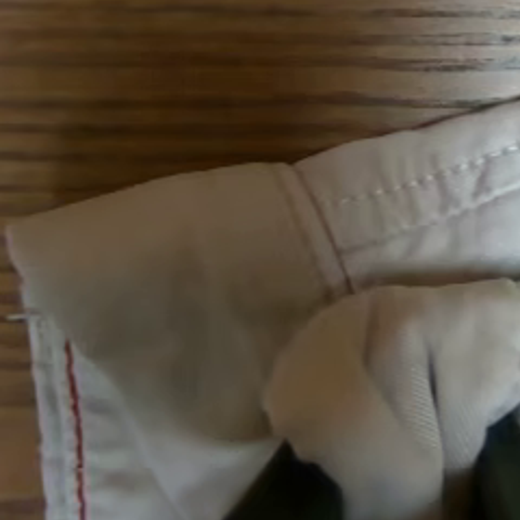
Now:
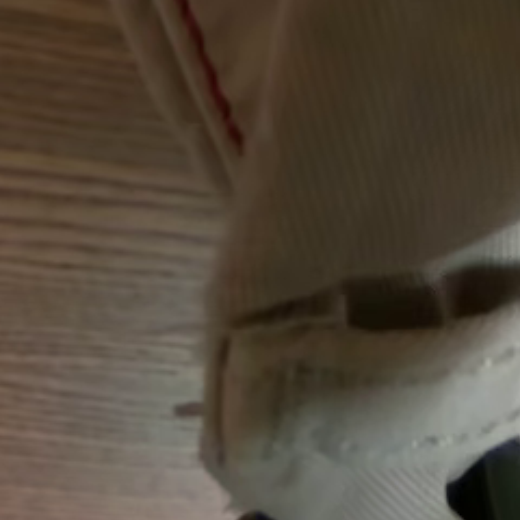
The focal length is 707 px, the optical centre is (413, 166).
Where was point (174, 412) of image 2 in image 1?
out of view
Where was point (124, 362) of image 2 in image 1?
out of view
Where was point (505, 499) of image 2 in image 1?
on the gripper
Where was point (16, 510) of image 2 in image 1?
out of view
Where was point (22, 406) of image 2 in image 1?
out of view
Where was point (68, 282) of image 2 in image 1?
out of view
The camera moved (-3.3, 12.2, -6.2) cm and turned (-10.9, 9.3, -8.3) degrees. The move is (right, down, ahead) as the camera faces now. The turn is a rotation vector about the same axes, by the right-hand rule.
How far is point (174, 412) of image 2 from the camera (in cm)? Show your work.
Match in image 1: out of view, so can't triangulate
Depth by eye: about 23.1 cm
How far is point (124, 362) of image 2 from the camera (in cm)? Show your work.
Match in image 1: out of view, so can't triangulate
Depth by eye: about 22.3 cm
